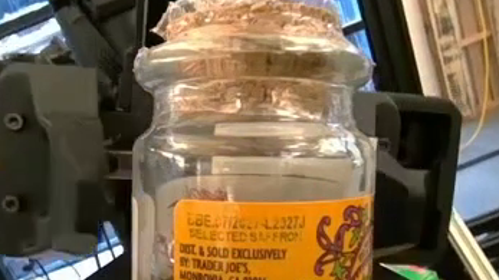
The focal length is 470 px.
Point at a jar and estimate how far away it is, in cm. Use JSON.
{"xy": [255, 155], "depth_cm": 6.5}
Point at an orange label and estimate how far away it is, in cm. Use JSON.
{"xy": [271, 257], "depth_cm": 6.5}
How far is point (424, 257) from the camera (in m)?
0.17
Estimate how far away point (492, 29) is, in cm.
328.5
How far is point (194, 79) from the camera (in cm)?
7.0
